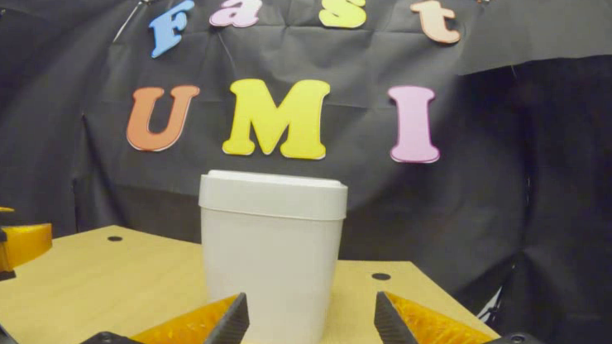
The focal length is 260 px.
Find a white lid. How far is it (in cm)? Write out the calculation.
Location: (296, 197)
Edge pixels: (200, 189), (345, 201)
Size in pixels = √((345 - 200)² + (201 - 189)²) = 145 px
Actual size ≈ 18.4 cm
Distance = focal length · actual size / size in pixels = 260 · 18.4 / 145 = 33.0 cm
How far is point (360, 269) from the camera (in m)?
0.71
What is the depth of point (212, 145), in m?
0.88
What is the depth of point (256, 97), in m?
0.87
